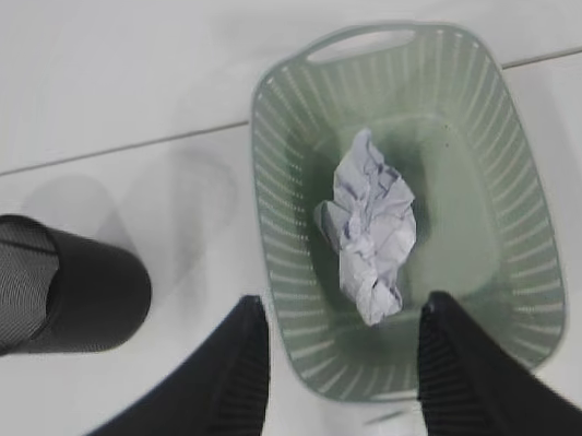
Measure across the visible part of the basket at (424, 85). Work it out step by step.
Actual size ≈ 15.7 cm
Edge pixels: (261, 234), (539, 183)
Size in the image = √((539 - 261)² + (234 - 183)²) = 283 px
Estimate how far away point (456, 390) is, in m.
0.089
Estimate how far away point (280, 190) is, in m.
0.349
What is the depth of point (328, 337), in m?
0.350
